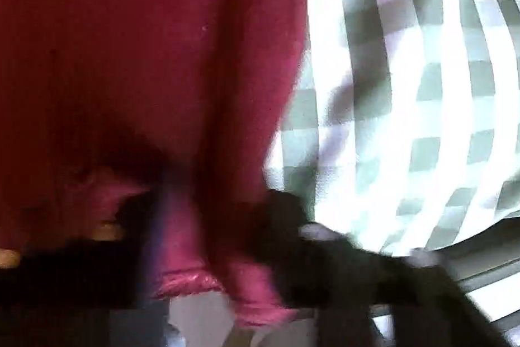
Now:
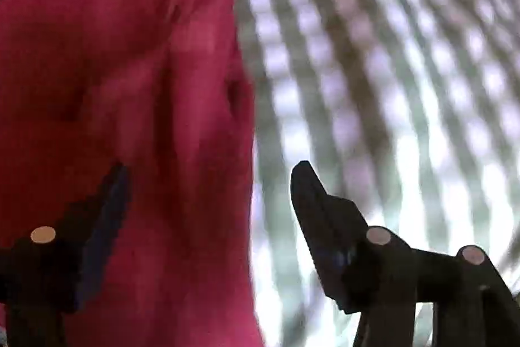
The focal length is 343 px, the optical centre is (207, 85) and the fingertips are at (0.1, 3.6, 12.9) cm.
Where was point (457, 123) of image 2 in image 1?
out of view
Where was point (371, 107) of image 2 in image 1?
out of view
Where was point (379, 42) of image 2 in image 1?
out of view
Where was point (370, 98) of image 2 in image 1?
out of view
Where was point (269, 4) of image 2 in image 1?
out of view
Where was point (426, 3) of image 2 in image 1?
out of view
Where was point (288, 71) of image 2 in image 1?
out of view
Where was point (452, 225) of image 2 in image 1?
[496, 70]
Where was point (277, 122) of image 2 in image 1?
out of view
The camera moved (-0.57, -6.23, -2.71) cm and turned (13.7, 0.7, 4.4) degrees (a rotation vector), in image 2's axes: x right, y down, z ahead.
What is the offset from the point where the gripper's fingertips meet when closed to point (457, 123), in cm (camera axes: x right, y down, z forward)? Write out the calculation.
Same point in image 1: out of view, so can't triangulate
Depth ≈ 16.0 cm
Right of the camera ≈ 14.5 cm
Down from the camera ≈ 2.2 cm
From the fingertips = (right, down, depth) - fingertips = (14.5, 2.2, 16.0) - (0.1, 3.6, 12.9) = (14.4, -1.4, 3.1) cm
Between the fingers? no
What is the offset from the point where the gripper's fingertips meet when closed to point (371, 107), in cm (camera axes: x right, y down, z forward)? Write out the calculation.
Same point in image 1: out of view, so can't triangulate
Depth ≈ 17.0 cm
Right of the camera ≈ 8.9 cm
Down from the camera ≈ 1.2 cm
From the fingertips = (right, down, depth) - fingertips = (8.9, 1.2, 17.0) - (0.1, 3.6, 12.9) = (8.8, -2.4, 4.1) cm
Between the fingers? no
